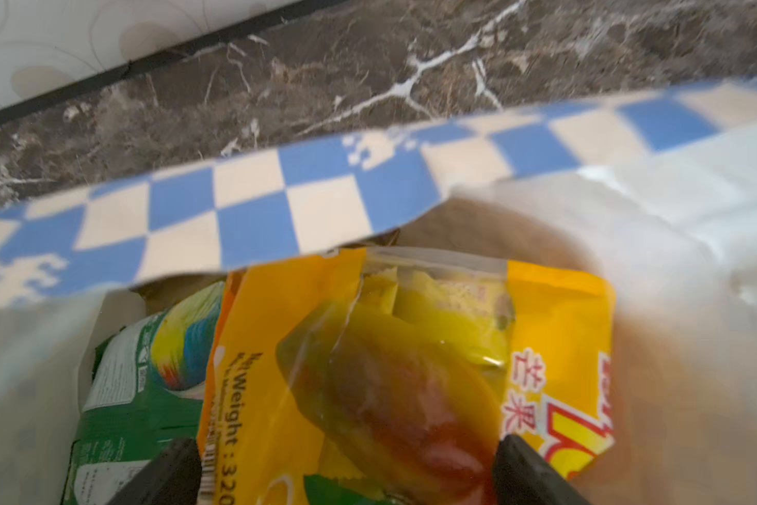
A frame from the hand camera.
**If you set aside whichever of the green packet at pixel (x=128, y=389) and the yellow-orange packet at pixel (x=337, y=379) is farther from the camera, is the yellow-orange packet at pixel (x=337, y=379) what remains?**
yes

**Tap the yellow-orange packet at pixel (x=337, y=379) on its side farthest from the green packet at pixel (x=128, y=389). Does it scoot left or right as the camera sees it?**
left

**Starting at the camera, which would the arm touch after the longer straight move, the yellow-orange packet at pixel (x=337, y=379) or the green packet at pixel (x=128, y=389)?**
the green packet

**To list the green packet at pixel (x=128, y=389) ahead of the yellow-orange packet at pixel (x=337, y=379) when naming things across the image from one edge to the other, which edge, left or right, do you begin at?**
left

